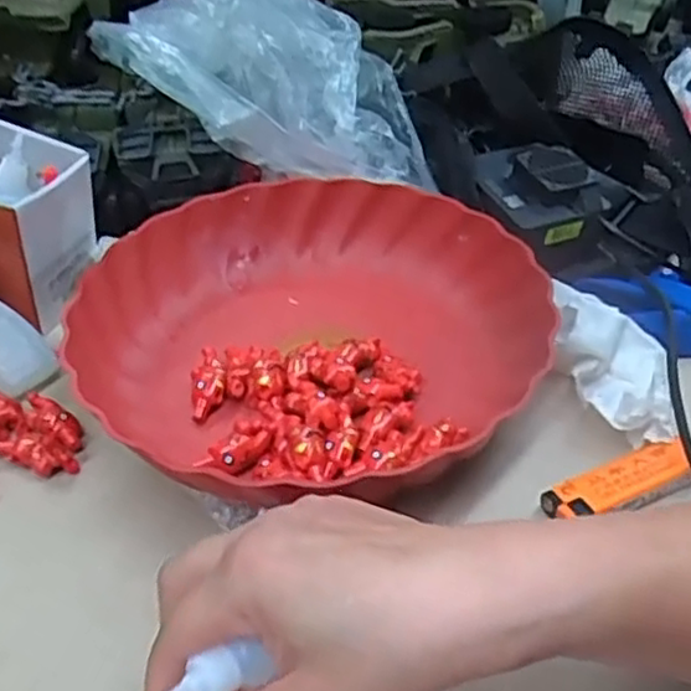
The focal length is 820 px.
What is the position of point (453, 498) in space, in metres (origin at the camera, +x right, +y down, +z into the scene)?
(0.050, 0.071, 0.382)

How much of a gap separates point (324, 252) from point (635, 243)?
0.656ft

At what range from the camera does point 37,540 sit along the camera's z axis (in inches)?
15.08

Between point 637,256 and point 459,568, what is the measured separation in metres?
0.327

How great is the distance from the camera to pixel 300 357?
17.33 inches

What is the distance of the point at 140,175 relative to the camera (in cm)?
53.9

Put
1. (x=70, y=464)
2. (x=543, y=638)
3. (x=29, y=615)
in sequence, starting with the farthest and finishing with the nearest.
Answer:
(x=70, y=464) → (x=29, y=615) → (x=543, y=638)

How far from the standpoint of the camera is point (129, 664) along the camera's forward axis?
0.335 meters

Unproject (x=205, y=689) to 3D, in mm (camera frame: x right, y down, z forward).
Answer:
(-45, 110, 267)

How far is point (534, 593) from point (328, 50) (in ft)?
1.239

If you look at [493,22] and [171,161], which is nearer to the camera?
[171,161]

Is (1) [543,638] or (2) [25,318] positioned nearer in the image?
(1) [543,638]

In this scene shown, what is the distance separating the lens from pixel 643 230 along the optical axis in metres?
0.528

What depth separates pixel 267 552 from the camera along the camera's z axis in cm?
25.8

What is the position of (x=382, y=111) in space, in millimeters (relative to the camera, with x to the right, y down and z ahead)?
(25, -156, 545)

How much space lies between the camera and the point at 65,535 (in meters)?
0.386

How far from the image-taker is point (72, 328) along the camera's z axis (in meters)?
0.421

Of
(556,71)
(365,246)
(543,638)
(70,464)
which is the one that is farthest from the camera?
(556,71)

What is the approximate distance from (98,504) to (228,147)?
0.812 feet

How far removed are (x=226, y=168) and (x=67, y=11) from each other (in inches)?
6.55

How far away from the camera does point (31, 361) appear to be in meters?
0.452

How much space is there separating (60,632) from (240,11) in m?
0.357
